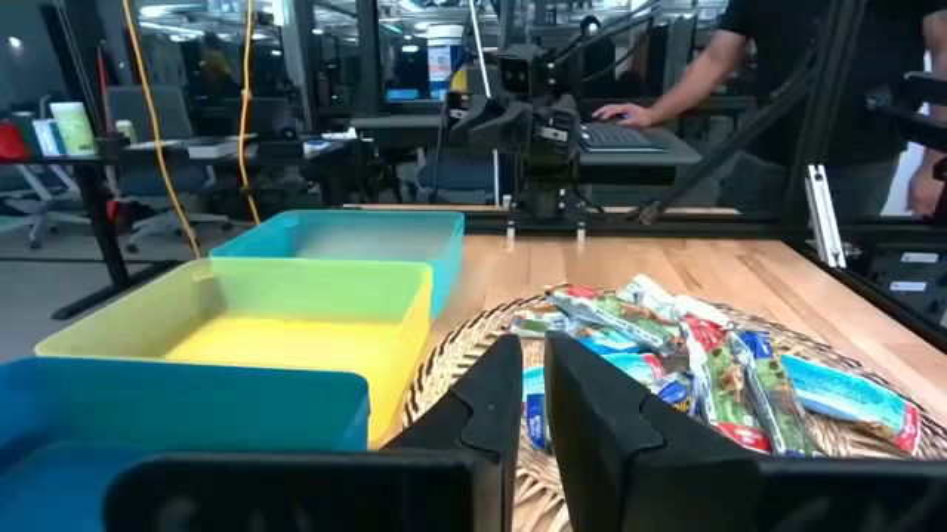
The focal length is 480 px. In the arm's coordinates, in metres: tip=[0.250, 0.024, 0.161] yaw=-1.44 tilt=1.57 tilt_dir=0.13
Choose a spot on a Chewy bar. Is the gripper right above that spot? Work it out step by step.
Chewy bar: pixel (844, 396)
Going straight down, the gripper lands: below the picture
Offset right in the picture: about 0.242 m
Offset up in the picture: about 0.182 m
Picture right, in the arm's axes = (cos(yaw), sin(yaw)) = (cos(-1.44), sin(-1.44)) = (0.130, -0.991)
Picture up, in the arm's axes = (-sin(yaw), cos(yaw)) = (0.991, 0.130)
Move = offset right * picture right + offset up * picture up = 0.242 * (0.130, -0.991) + 0.182 * (0.991, 0.130) = (0.212, -0.216) m
Target = tip + move = (0.250, 0.024) + (0.212, -0.216) = (0.462, -0.192) m
Distance to move = sqrt(0.212^2 + (-0.216)^2) = 0.303 m
Lined up (within 0.02 m)? 0.303 >= 0.02, so no
